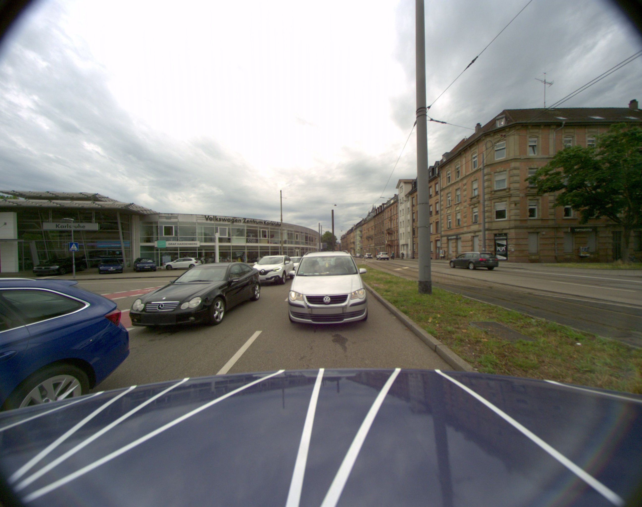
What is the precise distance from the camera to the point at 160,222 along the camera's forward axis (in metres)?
29.9

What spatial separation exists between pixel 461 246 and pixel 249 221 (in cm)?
3157

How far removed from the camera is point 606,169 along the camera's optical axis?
1564 cm

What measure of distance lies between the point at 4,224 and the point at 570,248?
6052cm

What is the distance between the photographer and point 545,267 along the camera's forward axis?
64.4 feet

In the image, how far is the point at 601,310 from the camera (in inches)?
238

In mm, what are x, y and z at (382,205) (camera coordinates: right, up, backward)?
(19716, 16549, -74206)

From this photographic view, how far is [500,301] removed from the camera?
24.4 ft

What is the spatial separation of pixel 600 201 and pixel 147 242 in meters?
46.6

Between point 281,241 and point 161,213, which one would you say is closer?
point 161,213

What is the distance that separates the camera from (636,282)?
37.3 ft

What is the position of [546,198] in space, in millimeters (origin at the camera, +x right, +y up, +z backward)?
(25011, 6359, -25109)

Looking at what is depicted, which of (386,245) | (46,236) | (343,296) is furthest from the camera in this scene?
(386,245)

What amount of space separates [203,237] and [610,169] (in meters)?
40.2

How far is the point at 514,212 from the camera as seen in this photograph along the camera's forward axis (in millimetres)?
25177

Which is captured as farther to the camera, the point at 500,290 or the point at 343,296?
the point at 500,290

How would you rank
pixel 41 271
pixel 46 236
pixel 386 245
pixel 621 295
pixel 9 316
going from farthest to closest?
pixel 386 245 > pixel 46 236 > pixel 41 271 > pixel 621 295 > pixel 9 316

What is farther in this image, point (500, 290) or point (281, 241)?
point (281, 241)

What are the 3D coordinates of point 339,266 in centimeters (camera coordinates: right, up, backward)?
(49, -30, -639)

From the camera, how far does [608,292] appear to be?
28.6 feet

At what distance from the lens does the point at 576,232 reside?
2525 cm

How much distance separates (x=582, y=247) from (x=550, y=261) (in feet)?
12.4

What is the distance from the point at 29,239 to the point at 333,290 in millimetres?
39243
